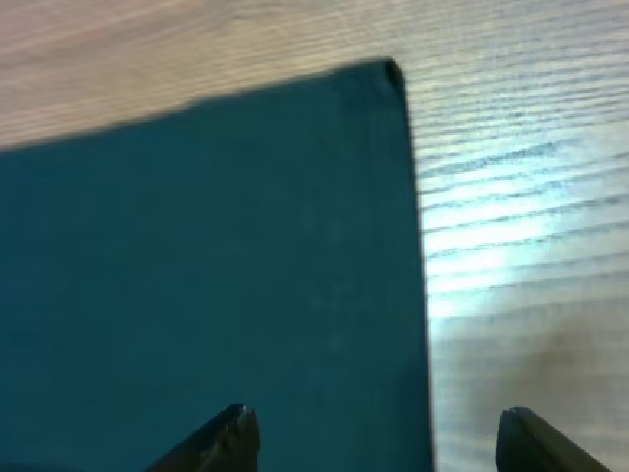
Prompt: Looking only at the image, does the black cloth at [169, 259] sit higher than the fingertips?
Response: yes

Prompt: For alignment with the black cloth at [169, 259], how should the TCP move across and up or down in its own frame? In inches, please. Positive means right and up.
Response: [-4.4, -1.3]

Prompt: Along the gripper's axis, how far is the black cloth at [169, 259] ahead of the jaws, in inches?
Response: 6.1

